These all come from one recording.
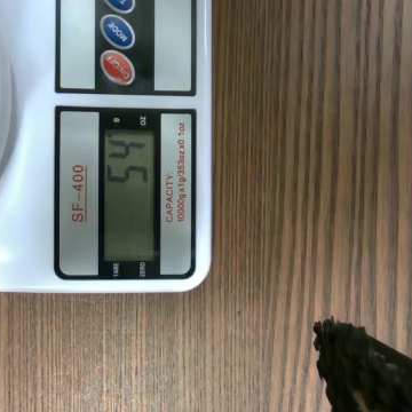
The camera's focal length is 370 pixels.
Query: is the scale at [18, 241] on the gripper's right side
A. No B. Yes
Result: A. No
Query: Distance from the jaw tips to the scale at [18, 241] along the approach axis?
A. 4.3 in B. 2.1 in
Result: B. 2.1 in
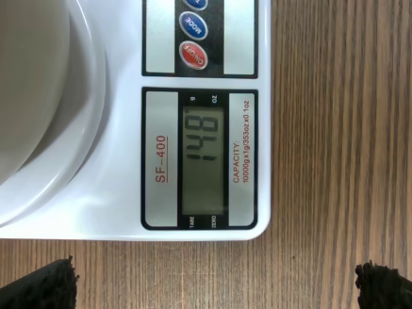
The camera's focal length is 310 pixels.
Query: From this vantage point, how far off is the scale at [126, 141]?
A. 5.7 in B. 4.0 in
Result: A. 5.7 in
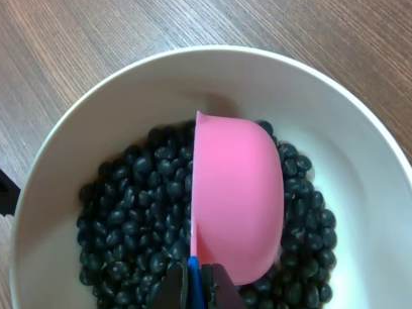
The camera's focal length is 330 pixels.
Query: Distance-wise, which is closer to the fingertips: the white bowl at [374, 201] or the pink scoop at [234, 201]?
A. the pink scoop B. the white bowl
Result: A. the pink scoop
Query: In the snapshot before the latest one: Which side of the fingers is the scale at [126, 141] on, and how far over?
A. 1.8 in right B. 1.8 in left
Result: B. 1.8 in left
